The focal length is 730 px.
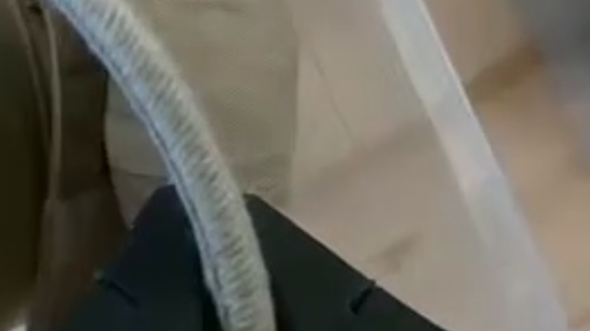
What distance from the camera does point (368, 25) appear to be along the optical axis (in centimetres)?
33.9

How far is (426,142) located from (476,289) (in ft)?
0.225

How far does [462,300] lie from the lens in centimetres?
35.1

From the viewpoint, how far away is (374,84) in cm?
34.0

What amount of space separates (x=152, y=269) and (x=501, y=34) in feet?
1.005

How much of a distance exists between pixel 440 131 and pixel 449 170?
0.058ft

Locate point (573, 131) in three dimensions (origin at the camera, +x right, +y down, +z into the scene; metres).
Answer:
(0.125, -0.017, 0.365)

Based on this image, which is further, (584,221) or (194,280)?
(584,221)

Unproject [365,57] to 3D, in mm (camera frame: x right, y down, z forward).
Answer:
(31, -49, 339)

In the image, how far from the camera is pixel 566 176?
364 millimetres

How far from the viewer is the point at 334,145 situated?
335mm

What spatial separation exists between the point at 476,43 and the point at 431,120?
4.2cm

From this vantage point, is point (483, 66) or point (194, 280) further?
point (483, 66)

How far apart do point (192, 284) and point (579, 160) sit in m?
0.321

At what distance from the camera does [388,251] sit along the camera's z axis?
1.121 feet

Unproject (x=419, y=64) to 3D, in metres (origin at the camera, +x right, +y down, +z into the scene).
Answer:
(0.055, -0.047, 0.346)

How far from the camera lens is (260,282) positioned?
0.255 feet

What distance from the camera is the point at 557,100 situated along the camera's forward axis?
36.3 centimetres

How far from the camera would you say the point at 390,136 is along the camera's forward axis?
0.342 metres

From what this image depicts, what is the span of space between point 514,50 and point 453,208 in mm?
79
